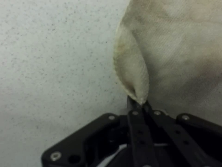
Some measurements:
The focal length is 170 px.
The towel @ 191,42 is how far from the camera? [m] About 0.163 m.
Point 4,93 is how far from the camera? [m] About 0.225 m.
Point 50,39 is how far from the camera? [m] About 0.186 m.
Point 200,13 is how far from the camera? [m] About 0.153 m.
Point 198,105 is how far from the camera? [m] About 0.189 m.
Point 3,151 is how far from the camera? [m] About 0.279 m.
